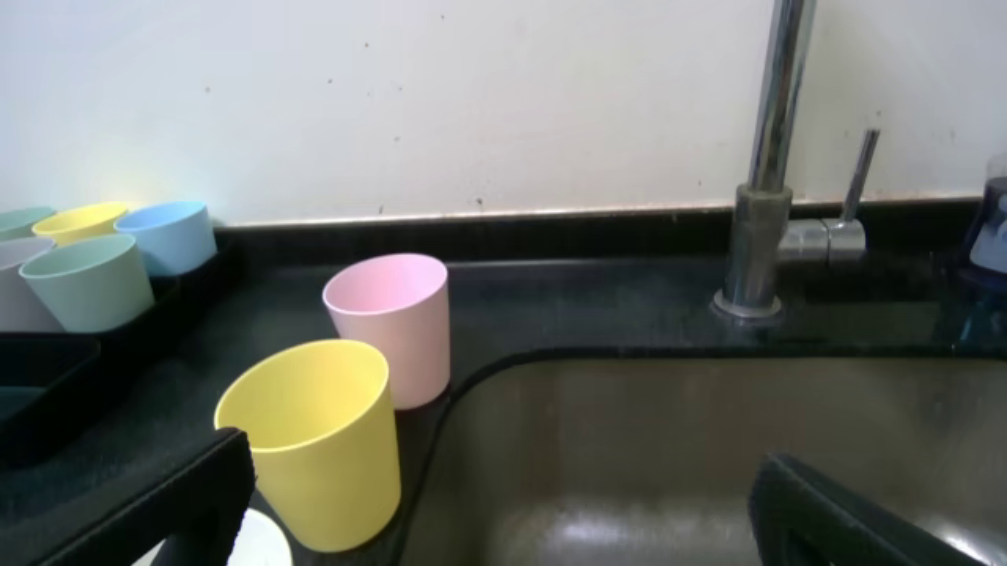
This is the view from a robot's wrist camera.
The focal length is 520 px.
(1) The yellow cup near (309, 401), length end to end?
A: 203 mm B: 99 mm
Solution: B: 99 mm
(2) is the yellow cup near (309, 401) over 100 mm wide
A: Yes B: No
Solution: B: No
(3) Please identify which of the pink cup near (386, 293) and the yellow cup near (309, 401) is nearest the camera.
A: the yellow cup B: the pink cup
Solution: A: the yellow cup
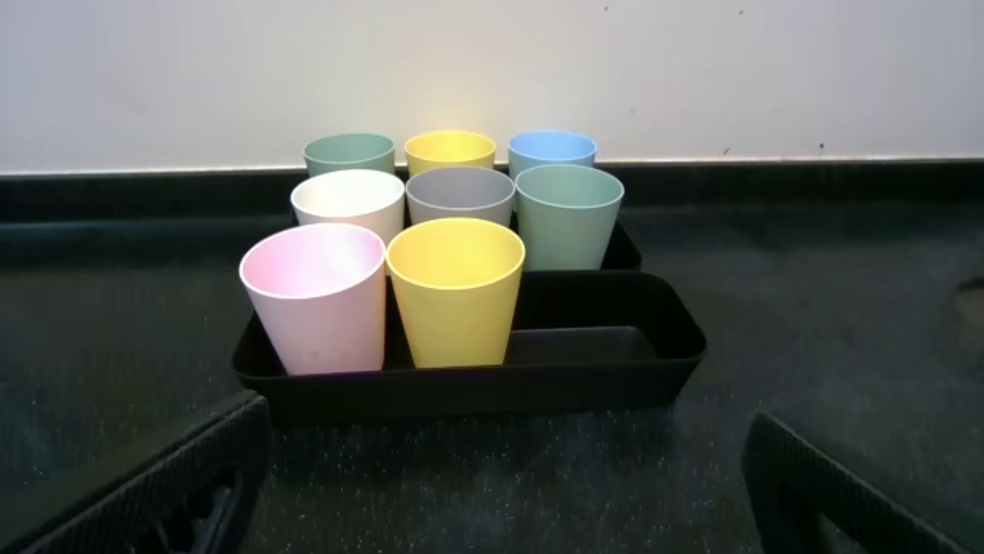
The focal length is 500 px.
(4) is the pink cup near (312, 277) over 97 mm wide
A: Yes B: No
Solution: B: No
